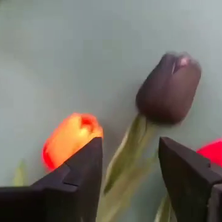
Left or right: which way must the jaws travel to line up with the black tulip near (x=169, y=88)?
Right
How far forward must the end effector still travel before its fingertips come level with the black tulip near (x=169, y=88)?
7 mm
